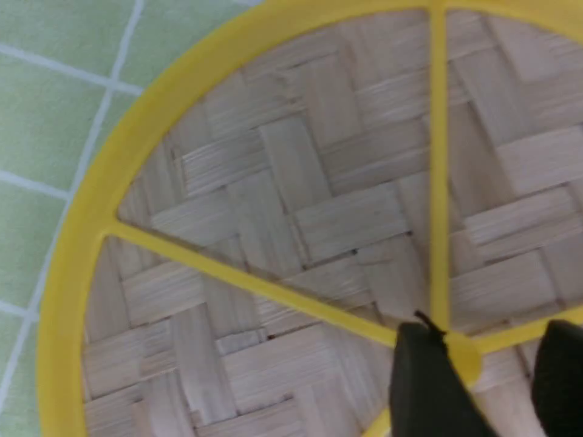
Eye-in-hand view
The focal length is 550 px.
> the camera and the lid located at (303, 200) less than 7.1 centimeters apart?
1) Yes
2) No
2) No
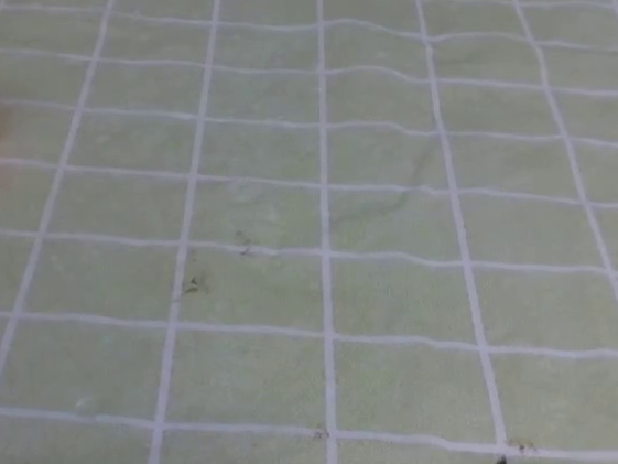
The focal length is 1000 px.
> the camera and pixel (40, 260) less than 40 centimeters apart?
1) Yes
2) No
1) Yes
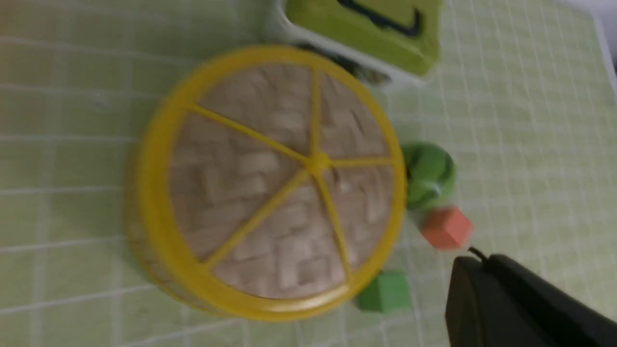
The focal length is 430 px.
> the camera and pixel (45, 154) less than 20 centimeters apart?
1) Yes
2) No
2) No
